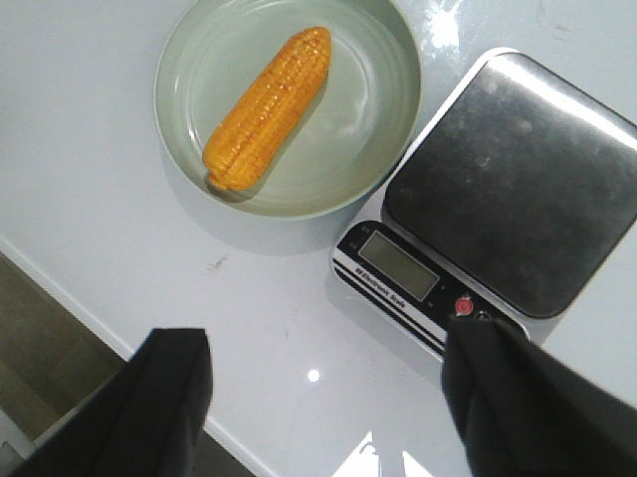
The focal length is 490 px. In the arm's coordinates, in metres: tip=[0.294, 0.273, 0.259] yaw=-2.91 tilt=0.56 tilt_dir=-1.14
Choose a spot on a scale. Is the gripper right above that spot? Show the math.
Scale: pixel (499, 216)
Going straight down, the gripper lands at: (368, 332)
Offset right in the image ≈ 0.088 m
Offset up in the image ≈ 0.073 m
Image right, in the arm's axes = (cos(yaw), sin(yaw)) = (cos(-2.91), sin(-2.91)) = (-0.973, -0.230)
Image up, in the arm's axes = (-sin(yaw), cos(yaw)) = (0.230, -0.973)
Move = offset right × image right + offset up × image up = 0.088 × (-0.973, -0.230) + 0.073 × (0.230, -0.973) = (-0.069, -0.091) m
Goal = tip + move = (0.294, 0.273) + (-0.069, -0.091) = (0.225, 0.182) m
Distance to move = √((-0.069)² + (-0.091)²) = 0.114 m
Lined up (within 0.02 m)? 0.114 ≥ 0.02, so no
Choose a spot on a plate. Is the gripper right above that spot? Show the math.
Plate: pixel (354, 131)
Going straight down, the gripper lands at: (368, 332)
Offset right in the image ≈ -0.003 m
Offset up in the image ≈ 0.147 m
Image right, in the arm's axes = (cos(yaw), sin(yaw)) = (cos(-2.91), sin(-2.91)) = (-0.973, -0.230)
Image up, in the arm's axes = (-sin(yaw), cos(yaw)) = (0.230, -0.973)
Move = offset right × image right + offset up × image up = -0.003 × (-0.973, -0.230) + 0.147 × (0.230, -0.973) = (0.037, -0.142) m
Goal = tip + move = (0.294, 0.273) + (0.037, -0.142) = (0.331, 0.131) m
Distance to move = √(0.037² + (-0.142)²) = 0.147 m
Lined up (within 0.02 m)? 0.147 ≥ 0.02, so no
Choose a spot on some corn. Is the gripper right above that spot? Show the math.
Corn: pixel (246, 139)
Going straight down, the gripper lands at: (368, 332)
Offset right in the image ≈ -0.075 m
Offset up in the image ≈ 0.131 m
Image right, in the arm's axes = (cos(yaw), sin(yaw)) = (cos(-2.91), sin(-2.91)) = (-0.973, -0.230)
Image up, in the arm's axes = (-sin(yaw), cos(yaw)) = (0.230, -0.973)
Move = offset right × image right + offset up × image up = -0.075 × (-0.973, -0.230) + 0.131 × (0.230, -0.973) = (0.103, -0.110) m
Goal = tip + move = (0.294, 0.273) + (0.103, -0.110) = (0.397, 0.163) m
Distance to move = √(0.103² + (-0.110)²) = 0.151 m
Lined up (within 0.02 m)? 0.151 ≥ 0.02, so no
